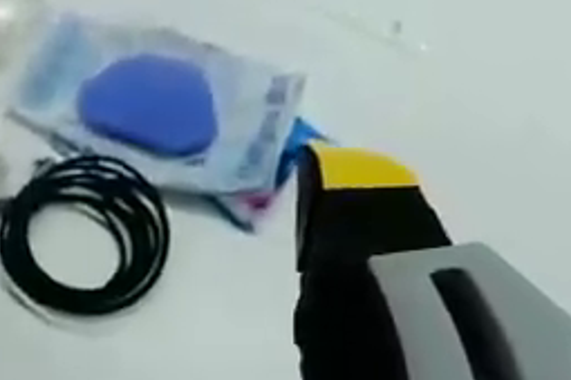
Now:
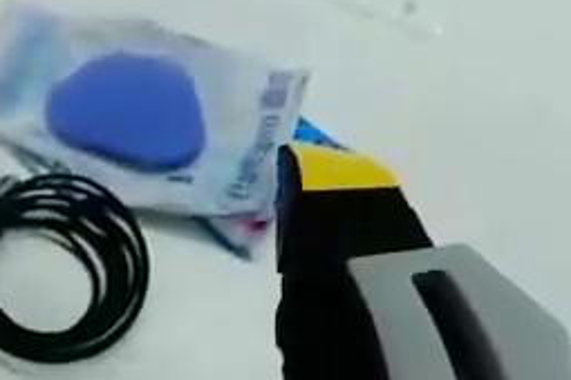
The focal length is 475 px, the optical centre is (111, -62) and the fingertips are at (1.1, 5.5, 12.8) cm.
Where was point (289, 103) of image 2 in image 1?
[289, 101]
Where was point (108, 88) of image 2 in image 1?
[134, 85]
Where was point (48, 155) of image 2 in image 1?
[79, 141]
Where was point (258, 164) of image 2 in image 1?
[262, 151]
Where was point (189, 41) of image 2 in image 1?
[205, 47]
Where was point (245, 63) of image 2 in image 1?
[253, 67]
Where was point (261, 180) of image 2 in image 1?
[264, 164]
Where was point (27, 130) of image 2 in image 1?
[61, 120]
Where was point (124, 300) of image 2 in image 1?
[146, 265]
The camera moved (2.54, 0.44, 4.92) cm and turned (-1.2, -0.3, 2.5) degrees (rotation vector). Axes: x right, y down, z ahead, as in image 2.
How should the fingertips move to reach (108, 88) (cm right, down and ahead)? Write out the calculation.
In image 1: (134, 85)
Lens distortion: small
Corrected for the turn = (134, 85) rotated by (1.2, 0.3, -2.5) degrees = (142, 73)
Disparity in x = 142 - 108 = 34 px
Pixels from centre = 142 - 111 = 31 px
Depth = (focal length * move right - pixels from centre * move ahead) / disparity = (475 * 2.54 - 31 * 4.92) / 34 = (1206.5 - 152.52) / 34 = 1053.98 / 34 = 31.0 cm
Right of the camera ≈ -0.2 cm
Down from the camera ≈ 10.2 cm
From the fingertips = (right, down, depth) - fingertips = (-0.2, 10.2, 31.0) - (1.1, 5.5, 12.8) = (-1.3, 4.7, 18.2) cm
Between the fingers? no
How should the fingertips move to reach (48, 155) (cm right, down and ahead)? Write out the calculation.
In image 1: (79, 141)
Lens distortion: too large to triangulate
Estimated depth ≈ 28.7 cm
Right of the camera ≈ -4.2 cm
Down from the camera ≈ 14.3 cm
From the fingertips = (right, down, depth) - fingertips = (-4.2, 14.3, 28.7) - (1.1, 5.5, 12.8) = (-5.3, 8.8, 15.9) cm
Between the fingers? no
